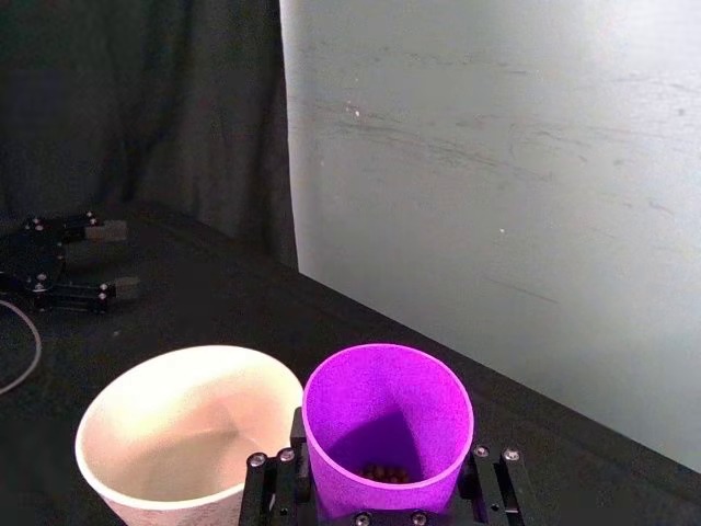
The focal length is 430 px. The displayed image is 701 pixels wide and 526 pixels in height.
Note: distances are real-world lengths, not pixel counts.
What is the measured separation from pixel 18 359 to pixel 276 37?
656 mm

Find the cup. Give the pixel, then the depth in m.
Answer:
(386,415), 0.163 m

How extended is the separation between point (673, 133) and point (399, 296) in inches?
20.60

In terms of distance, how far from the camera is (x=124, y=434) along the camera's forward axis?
0.28 meters

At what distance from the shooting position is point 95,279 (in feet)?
1.86

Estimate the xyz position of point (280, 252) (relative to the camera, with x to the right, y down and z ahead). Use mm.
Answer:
(-146, -24, 921)

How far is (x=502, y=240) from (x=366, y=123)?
333 mm

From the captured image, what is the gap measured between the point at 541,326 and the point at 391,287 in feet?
0.99

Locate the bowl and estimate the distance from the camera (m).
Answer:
(164, 378), 0.309 m

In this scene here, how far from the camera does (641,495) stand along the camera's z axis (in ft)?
1.06

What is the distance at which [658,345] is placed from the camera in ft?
1.98

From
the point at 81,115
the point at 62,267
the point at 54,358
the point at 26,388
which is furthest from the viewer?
the point at 81,115

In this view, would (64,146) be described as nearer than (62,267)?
No

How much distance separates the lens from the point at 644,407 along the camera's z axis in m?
0.64

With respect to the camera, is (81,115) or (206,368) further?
(81,115)

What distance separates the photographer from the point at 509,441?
0.36 m

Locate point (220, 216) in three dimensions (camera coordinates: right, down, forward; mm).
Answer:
(-279, -102, 932)

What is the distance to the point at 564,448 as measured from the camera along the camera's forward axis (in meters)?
0.36

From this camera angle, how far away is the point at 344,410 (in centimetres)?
16.0
